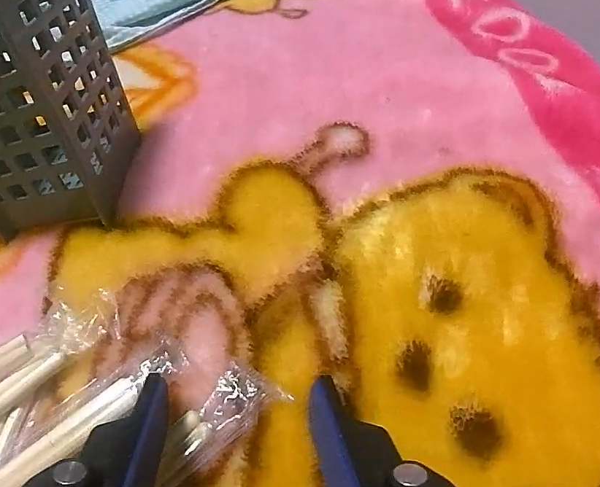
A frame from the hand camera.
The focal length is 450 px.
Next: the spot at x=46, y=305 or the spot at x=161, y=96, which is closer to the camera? spot at x=46, y=305
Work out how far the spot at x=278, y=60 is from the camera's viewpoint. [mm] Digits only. 251
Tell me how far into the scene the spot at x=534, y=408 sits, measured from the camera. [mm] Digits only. 110
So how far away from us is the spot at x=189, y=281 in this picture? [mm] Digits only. 153
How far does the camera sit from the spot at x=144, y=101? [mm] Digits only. 242
